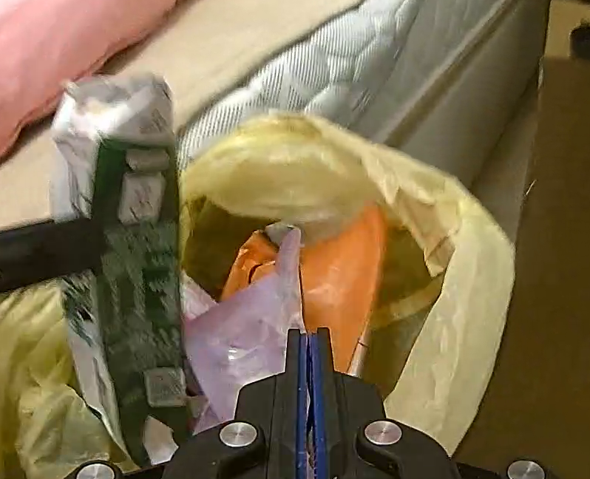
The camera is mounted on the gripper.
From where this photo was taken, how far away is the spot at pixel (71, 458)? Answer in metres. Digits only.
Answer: 0.176
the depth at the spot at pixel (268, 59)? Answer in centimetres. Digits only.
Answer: 33.9
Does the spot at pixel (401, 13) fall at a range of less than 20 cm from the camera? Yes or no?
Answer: No
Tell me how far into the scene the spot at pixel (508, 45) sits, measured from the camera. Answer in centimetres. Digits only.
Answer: 80.2
